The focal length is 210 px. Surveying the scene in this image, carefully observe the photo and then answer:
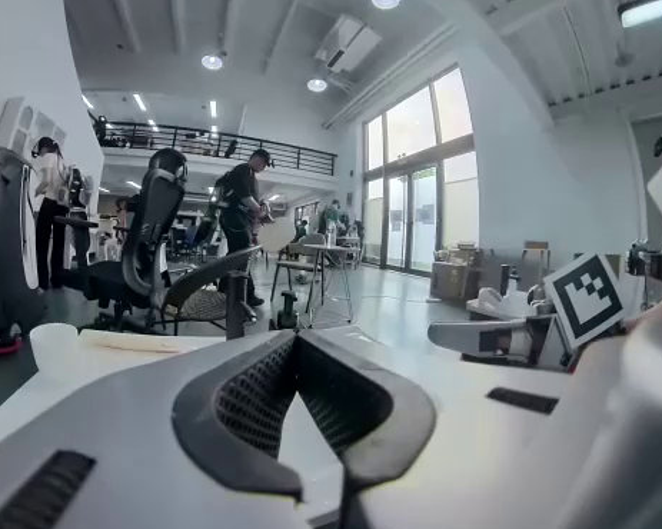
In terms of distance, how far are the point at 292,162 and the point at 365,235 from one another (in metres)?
2.979

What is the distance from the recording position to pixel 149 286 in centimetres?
83.0

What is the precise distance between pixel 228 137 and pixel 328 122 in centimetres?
306.7

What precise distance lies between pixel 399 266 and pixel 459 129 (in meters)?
3.089

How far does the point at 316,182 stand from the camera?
6119mm

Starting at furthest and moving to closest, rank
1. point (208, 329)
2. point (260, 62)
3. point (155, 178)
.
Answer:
point (260, 62) → point (208, 329) → point (155, 178)

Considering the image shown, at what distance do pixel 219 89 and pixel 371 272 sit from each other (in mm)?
6184

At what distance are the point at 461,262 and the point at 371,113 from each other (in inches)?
180.52

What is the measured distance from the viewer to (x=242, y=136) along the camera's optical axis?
4909 millimetres

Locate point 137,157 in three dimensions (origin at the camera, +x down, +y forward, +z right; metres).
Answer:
(-2.535, 3.639, -4.784)

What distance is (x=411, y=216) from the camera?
466.8cm

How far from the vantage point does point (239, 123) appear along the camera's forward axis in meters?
4.908

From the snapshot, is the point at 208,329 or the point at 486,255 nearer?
the point at 208,329

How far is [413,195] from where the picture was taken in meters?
4.588

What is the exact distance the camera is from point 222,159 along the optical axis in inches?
185.64

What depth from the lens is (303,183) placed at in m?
5.936

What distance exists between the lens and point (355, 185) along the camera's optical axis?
224.59 inches

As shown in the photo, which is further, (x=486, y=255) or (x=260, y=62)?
(x=260, y=62)

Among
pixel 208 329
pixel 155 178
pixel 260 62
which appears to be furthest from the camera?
pixel 260 62

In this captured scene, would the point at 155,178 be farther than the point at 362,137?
No

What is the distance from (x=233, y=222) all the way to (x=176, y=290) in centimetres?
124.1

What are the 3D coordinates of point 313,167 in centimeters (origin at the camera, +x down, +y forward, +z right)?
(-290.2, 608.0, -46.1)

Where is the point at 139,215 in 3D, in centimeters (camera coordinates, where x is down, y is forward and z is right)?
(-18.9, 70.6, -83.5)
